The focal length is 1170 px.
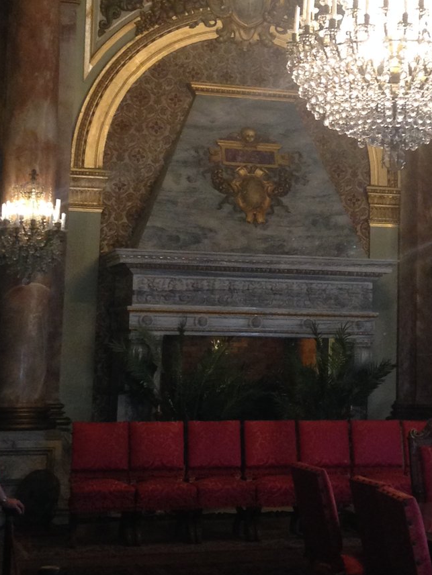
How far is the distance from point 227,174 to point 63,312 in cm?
189

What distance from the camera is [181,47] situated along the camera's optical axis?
1076 centimetres

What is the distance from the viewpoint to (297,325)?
1037cm

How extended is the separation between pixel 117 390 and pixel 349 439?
6.73ft

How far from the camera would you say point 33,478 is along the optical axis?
965 cm

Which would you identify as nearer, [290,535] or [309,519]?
[309,519]

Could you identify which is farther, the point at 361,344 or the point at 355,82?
the point at 361,344

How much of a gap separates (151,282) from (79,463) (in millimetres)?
1724

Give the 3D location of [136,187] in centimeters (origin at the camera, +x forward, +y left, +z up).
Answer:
(1065, 71, 90)

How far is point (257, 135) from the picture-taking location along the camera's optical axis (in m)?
10.8

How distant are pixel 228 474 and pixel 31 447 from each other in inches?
64.1

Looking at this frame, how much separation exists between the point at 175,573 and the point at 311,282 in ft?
11.1

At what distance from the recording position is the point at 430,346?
1083cm

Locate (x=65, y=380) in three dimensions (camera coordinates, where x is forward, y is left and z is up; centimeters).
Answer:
(1038, 128, -79)

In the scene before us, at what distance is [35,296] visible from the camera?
9838 millimetres

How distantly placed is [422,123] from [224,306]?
344cm

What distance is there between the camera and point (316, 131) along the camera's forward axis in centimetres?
1106

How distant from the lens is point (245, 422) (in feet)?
31.1

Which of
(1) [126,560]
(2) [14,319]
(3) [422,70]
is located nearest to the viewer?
(3) [422,70]

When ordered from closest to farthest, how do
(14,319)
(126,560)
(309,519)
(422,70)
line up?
(309,519), (422,70), (126,560), (14,319)

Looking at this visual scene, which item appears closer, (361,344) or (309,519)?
(309,519)

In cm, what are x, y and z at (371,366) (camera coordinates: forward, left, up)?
(1059, -141, -71)

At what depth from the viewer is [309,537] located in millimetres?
5906
